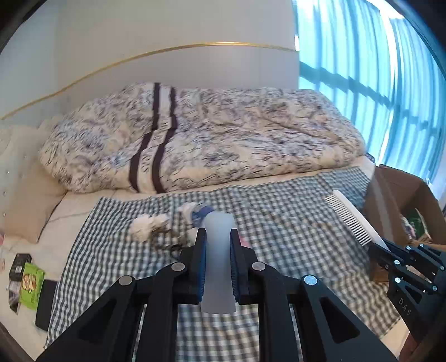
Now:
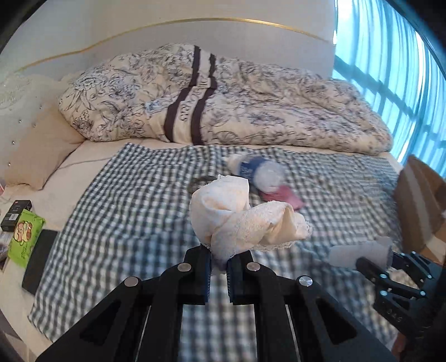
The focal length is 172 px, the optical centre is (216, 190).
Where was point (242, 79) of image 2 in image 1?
[203, 110]
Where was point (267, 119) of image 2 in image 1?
[220, 157]
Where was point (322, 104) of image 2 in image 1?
[283, 123]
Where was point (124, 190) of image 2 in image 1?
[101, 245]
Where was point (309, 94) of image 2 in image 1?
[270, 115]
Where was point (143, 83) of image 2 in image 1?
[110, 132]
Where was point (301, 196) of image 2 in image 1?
[249, 238]
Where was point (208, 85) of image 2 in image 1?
[169, 126]
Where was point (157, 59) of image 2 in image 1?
[120, 104]
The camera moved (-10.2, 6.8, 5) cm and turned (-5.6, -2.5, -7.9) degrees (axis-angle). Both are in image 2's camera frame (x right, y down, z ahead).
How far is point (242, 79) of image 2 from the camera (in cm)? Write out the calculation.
Same point in image 1: (203, 110)
Lens distortion: too large to triangulate
Depth ~ 72.1 cm
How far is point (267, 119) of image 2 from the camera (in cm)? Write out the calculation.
Same point in image 1: (220, 157)
Lens distortion: too large to triangulate
Depth ~ 48.8 cm
